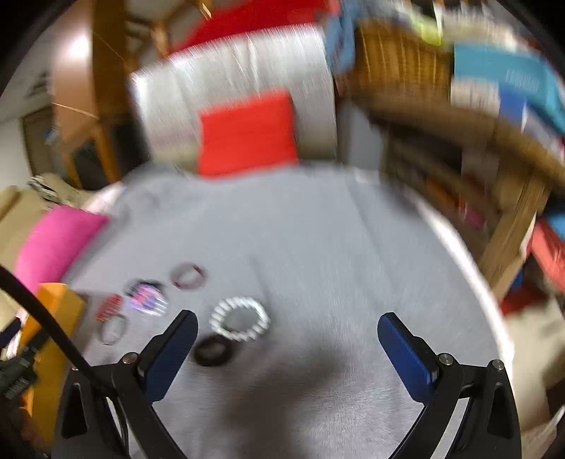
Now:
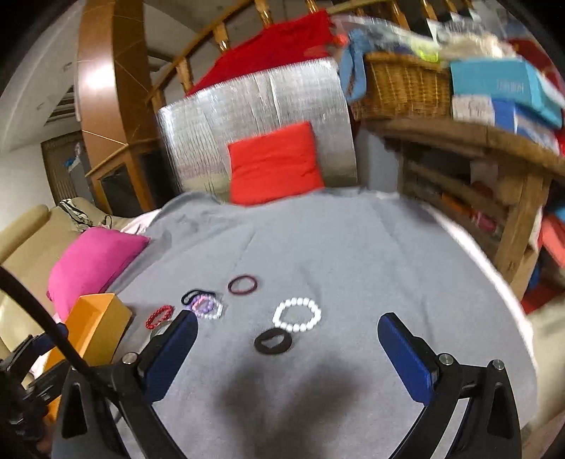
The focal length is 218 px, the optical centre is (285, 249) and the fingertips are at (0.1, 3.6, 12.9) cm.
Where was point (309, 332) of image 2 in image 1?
[252, 340]
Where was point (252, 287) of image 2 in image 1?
[198, 280]
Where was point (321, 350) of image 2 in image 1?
[271, 360]
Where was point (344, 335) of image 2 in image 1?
[296, 344]
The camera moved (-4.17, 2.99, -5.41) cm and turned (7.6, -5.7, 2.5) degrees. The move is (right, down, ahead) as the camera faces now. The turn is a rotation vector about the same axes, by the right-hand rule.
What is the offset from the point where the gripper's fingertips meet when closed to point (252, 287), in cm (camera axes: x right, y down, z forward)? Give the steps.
Match in image 1: (198, 280)
Lens distortion: too large to triangulate
Depth by eye ≈ 36.2 cm
Right of the camera ≈ -5.7 cm
Down from the camera ≈ 6.5 cm
Offset = (right, down, depth) - fingertips = (-5.7, 6.5, 36.2) - (0.1, 3.6, 12.9) = (-5.8, 2.9, 23.3) cm
Would the fingertips close on that exact spot? no
